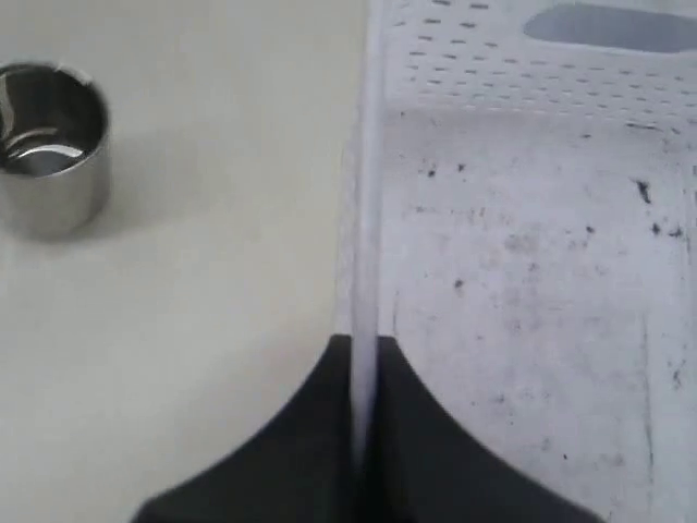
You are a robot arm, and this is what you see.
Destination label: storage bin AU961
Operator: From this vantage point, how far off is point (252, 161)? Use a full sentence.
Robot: Point (252, 161) appears at a camera distance of 0.39 metres.
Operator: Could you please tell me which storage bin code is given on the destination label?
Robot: The storage bin code on the label is AU961.
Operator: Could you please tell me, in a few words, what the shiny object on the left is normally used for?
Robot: Holding drinks or other liquids
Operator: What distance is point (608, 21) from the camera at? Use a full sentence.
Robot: The camera is separated from point (608, 21) by 0.19 metres.
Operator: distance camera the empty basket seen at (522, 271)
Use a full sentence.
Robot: The empty basket seen at (522, 271) sits 0.19 metres from the camera.
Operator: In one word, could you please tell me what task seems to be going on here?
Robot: Tidying
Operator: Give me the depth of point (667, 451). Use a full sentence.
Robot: The distance between the lens and point (667, 451) is 0.18 metres.
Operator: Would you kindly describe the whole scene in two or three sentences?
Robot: A shiny metal cup stands on a pale surface at the left. On the right is a whitish plastic container with small holes and a handle opening in its side, and dark marks across its bottom. A dark gripper reaches in from the lower edge, with a pale vertical strip running up the middle of the view.
